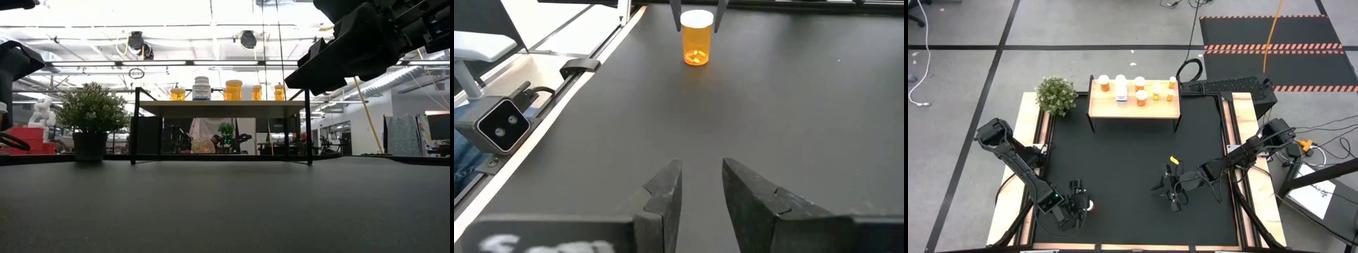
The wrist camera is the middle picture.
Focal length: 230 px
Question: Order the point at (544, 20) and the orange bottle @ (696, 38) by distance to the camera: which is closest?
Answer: Going with the orange bottle @ (696, 38).

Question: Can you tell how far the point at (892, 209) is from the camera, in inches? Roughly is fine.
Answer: The point at (892, 209) sits about 7 in away.

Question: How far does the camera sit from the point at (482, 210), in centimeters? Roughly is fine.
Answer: The depth is 20 cm.

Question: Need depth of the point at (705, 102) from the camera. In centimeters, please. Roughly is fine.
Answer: Somewhere near 29 cm.

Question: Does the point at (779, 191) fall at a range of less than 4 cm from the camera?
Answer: no

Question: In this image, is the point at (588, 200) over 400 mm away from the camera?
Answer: no

